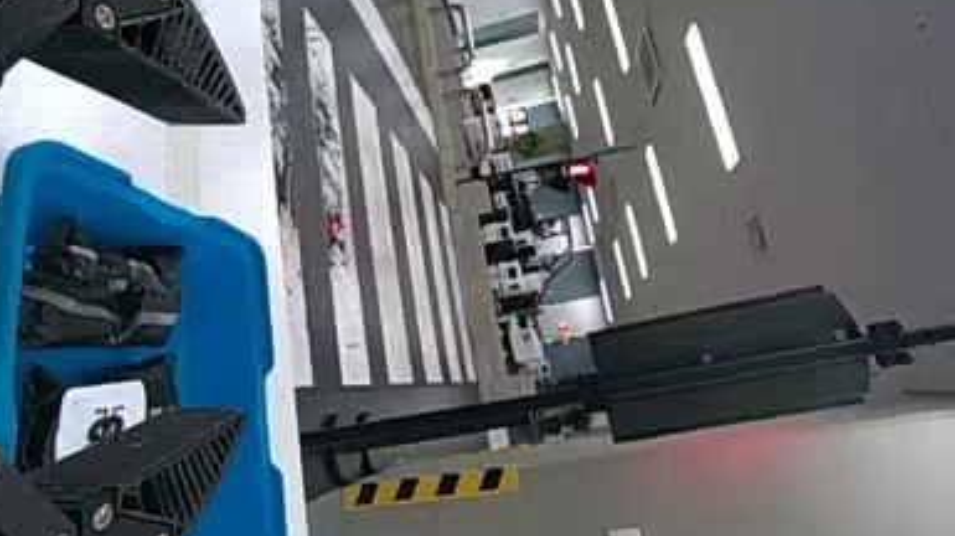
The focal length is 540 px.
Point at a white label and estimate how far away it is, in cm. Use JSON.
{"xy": [102, 408], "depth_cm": 32.5}
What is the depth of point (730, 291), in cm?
490.3
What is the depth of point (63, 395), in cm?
30.2
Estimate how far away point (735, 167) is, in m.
4.238
